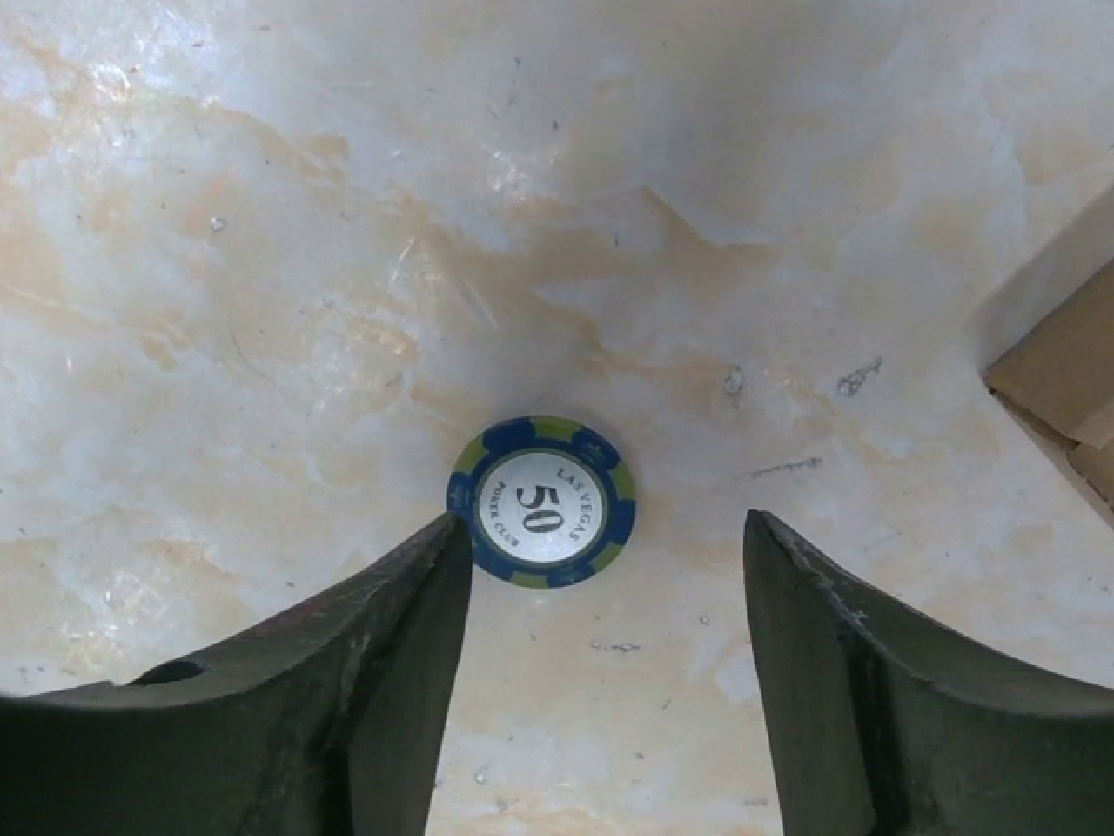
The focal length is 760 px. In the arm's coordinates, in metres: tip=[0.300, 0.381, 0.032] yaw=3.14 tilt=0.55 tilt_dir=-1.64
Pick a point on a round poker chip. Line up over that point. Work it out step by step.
Round poker chip: pixel (542, 488)
Spot straight below the gripper: (606, 505)
Gap right in the picture ≈ -0.013 m
Gap up in the picture ≈ 0.004 m
Picture right, in the arm's axes = (cos(yaw), sin(yaw)) = (cos(3.14), sin(3.14)) = (-1.000, 0.002)
Picture up, in the arm's axes = (-sin(yaw), cos(yaw)) = (-0.002, -1.000)
Move = gap right × picture right + gap up × picture up = -0.013 × (-1.000, 0.002) + 0.004 × (-0.002, -1.000) = (0.013, -0.004) m
New position = tip + move = (0.300, 0.381) + (0.013, -0.004) = (0.313, 0.377) m
Length of the move = √(0.013² + (-0.004)²) = 0.014 m
Lined up before the move (within 0.02 m)? 0.014 < 0.02, so yes
